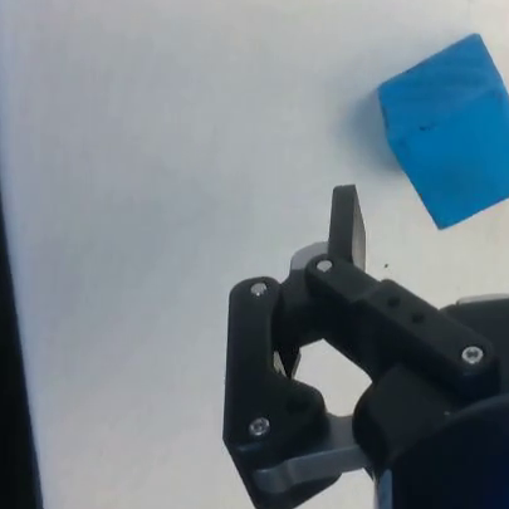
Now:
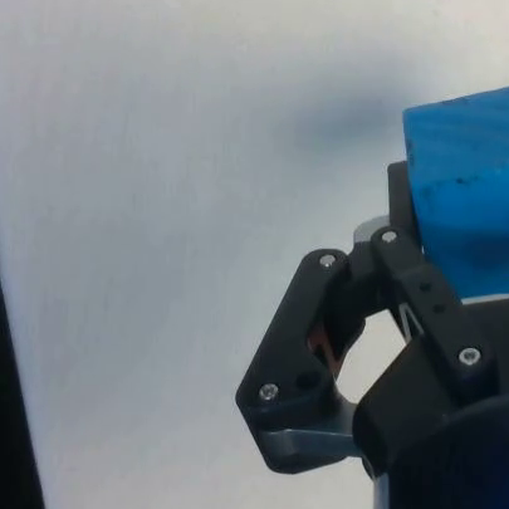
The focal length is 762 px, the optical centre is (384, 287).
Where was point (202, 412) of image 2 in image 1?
[207, 384]
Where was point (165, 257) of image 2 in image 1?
[180, 230]
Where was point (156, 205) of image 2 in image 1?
[174, 179]
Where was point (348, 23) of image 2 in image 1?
[382, 4]
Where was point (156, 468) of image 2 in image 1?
[156, 437]
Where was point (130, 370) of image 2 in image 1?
[136, 341]
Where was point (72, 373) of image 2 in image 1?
[77, 343]
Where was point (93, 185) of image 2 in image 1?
[111, 156]
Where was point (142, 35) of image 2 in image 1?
[172, 7]
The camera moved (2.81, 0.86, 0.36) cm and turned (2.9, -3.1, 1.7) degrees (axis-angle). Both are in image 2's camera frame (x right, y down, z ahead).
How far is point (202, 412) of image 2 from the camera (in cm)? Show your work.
Match in image 1: (207, 384)
Lens distortion: small
Without the rotation = (207, 384) rotated by (-2.9, 3.1, -1.7) degrees = (252, 427)
Parallax in x = 252 - 202 = 50 px
Pixels from centre = 252 - 384 = -132 px
Depth = (focal length * move right - pixels from centre * move ahead) / parallax = (762 * 2.81 - (-132) * 0.36) / 50 = (2141.22 - (-47.52)) / 50 = 2188.74 / 50 = 43.8 cm
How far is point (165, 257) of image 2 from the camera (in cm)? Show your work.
Match in image 1: (180, 230)
Lens distortion: small
Without the rotation = (180, 230) rotated by (-2.9, 3.1, -1.7) degrees = (223, 275)
Parallax in x = 223 - 165 = 58 px
Pixels from centre = 223 - 384 = -161 px
Depth = (focal length * move right - pixels from centre * move ahead) / parallax = (762 * 2.81 - (-161) * 0.36) / 58 = (2141.22 - (-57.96)) / 58 = 2199.18 / 58 = 37.9 cm
